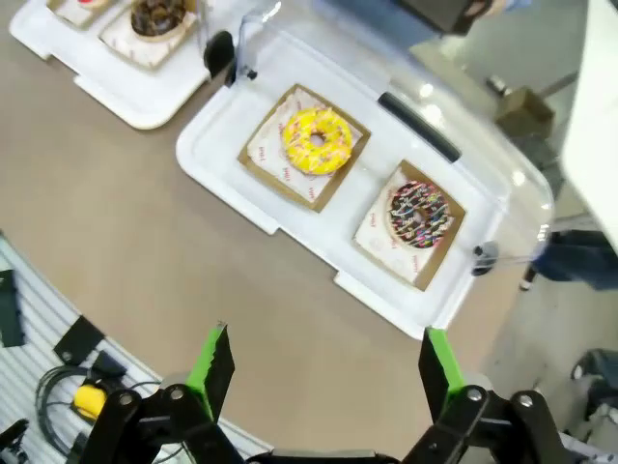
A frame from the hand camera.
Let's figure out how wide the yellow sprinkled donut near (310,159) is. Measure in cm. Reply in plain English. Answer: 9.2 cm, roughly.
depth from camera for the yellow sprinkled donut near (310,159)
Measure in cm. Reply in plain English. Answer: The yellow sprinkled donut near (310,159) sits about 44.5 cm away.
